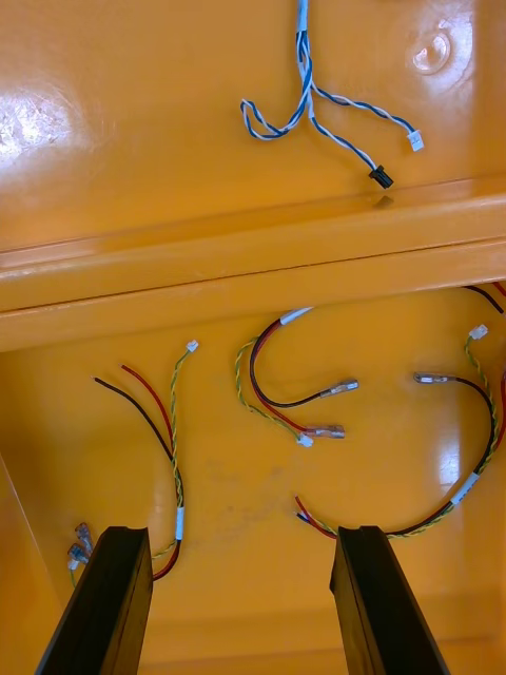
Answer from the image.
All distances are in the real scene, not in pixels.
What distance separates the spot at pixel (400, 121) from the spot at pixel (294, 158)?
50 millimetres

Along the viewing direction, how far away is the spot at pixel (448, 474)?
248 millimetres

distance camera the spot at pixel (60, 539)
268 millimetres

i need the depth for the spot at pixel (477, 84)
184 millimetres

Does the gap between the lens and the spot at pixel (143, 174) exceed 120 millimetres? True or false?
True

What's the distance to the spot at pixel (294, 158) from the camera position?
195 millimetres

